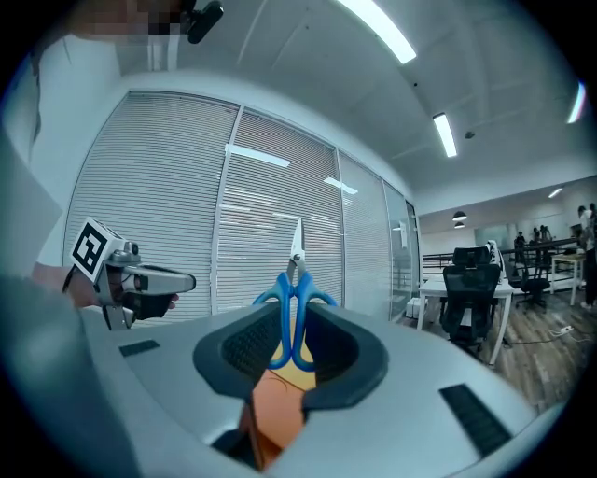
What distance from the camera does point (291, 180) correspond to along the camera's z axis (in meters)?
1.111

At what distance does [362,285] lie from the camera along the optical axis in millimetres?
1431

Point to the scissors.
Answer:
(296, 290)

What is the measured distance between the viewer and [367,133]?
217.8 centimetres

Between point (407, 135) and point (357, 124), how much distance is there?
4.263ft

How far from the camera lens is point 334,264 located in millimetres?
1241

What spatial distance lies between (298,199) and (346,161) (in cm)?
99.2

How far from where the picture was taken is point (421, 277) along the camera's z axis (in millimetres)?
2818

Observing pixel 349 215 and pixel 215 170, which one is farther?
pixel 349 215

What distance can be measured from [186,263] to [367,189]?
6.840ft

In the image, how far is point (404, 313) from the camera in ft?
6.837

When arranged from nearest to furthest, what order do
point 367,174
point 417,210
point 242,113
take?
1. point 242,113
2. point 367,174
3. point 417,210

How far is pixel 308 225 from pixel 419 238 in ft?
11.687

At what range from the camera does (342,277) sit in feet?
4.174

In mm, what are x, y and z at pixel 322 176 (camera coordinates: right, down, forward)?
(236, -577, 1305)

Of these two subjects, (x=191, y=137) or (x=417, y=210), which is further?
(x=417, y=210)

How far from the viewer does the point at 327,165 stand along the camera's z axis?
1.380m

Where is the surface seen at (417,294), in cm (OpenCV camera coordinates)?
(292.4, 143.5, 270.0)
